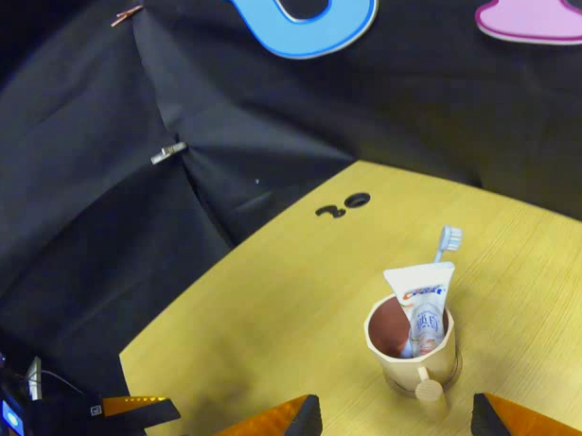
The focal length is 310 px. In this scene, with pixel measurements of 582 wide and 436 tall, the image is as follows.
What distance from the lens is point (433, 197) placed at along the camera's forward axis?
1.749 ft

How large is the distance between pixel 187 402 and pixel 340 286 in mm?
322

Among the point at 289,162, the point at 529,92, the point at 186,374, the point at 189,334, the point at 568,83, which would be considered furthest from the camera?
the point at 289,162

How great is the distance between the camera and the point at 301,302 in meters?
0.455

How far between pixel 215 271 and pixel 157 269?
1.582 ft

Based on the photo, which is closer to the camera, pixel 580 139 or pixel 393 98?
pixel 580 139

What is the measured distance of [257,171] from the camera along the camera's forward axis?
90.4cm

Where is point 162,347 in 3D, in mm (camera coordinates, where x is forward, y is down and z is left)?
(498, 251, 265)

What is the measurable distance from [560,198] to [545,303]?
0.194 m

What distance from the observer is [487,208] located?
0.441 meters

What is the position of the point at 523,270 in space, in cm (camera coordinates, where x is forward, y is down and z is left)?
(30.7, 7.0, -29.9)

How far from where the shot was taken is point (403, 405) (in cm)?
24.7

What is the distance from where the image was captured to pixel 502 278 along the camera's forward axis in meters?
0.315

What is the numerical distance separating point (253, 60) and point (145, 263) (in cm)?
77.8

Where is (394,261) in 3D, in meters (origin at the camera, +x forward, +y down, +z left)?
(0.437, 0.074, -0.155)

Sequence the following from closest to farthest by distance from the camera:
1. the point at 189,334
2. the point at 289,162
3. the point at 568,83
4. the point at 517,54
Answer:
the point at 568,83 → the point at 517,54 → the point at 189,334 → the point at 289,162

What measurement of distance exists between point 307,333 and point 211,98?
2.482 ft

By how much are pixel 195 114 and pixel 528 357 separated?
99.9 centimetres

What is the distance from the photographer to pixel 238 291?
54.6 centimetres

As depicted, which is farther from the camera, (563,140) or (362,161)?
(362,161)

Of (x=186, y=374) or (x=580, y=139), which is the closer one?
(x=580, y=139)

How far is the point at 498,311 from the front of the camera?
28.2 cm

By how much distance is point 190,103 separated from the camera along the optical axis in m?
0.844
